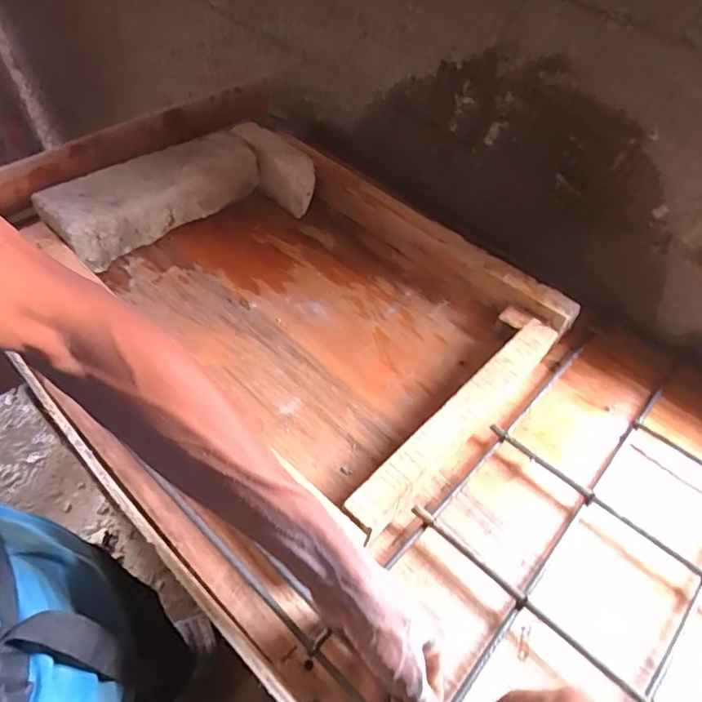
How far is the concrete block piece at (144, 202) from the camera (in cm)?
69.9
